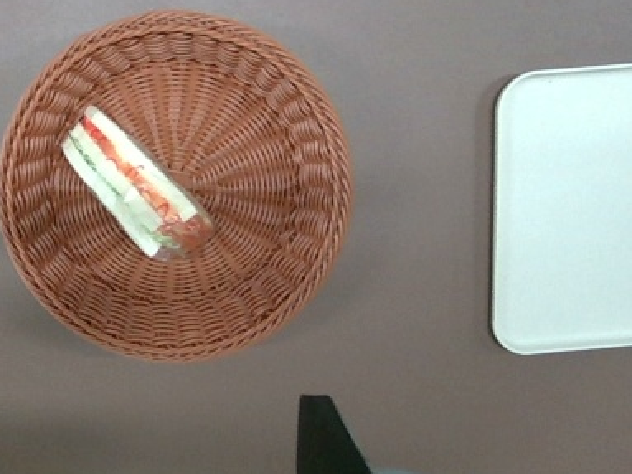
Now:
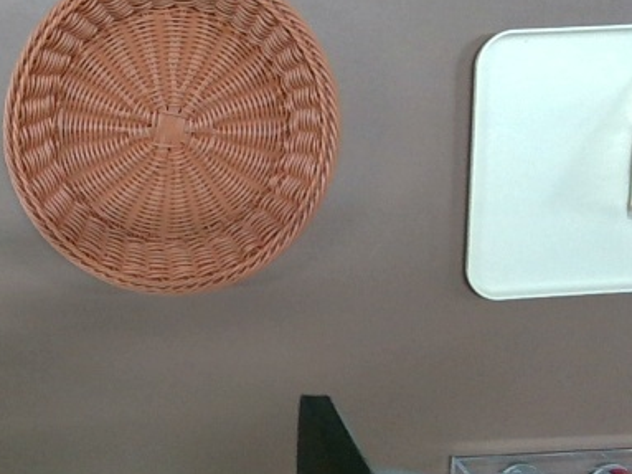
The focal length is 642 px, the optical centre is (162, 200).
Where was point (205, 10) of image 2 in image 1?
[206, 62]
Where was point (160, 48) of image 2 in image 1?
[160, 104]
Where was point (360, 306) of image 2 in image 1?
[380, 364]
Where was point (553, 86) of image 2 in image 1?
[580, 128]
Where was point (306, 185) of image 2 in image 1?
[318, 244]
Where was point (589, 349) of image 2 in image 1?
[628, 403]
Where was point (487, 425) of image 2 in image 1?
out of view
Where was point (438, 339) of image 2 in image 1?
[463, 396]
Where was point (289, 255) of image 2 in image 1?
[303, 312]
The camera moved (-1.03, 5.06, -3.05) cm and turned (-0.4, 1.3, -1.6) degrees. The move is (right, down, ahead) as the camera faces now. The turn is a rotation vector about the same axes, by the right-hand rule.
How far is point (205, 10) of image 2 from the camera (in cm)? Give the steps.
In image 1: (206, 62)
Lens distortion: small
With the camera's turn undone = (206, 62) rotated by (0.4, -1.3, 1.6) degrees = (195, 59)
Disparity in y = 59 - 10 = 49 px
Pixels from centre = 59 - 200 = -141 px
Depth = (focal length × move down - pixels from centre × move ahead) / disparity = (642 × 5.06 - (-141) × (-3.05)) / 49 = (3248.52 - 430.05) / 49 = 2818.47 / 49 = 57.5 cm
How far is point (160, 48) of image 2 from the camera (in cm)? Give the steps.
In image 1: (160, 104)
Lens distortion: small
With the camera's turn undone = (160, 104) rotated by (0.4, -1.3, 1.6) degrees = (148, 99)
Disparity in y = 99 - 48 = 51 px
Pixels from centre = 99 - 200 = -101 px
Depth = (focal length × move down - pixels from centre × move ahead) / disparity = (642 × 5.06 - (-101) × (-3.05)) / 51 = (3248.52 - 308.05) / 51 = 2940.47 / 51 = 57.7 cm
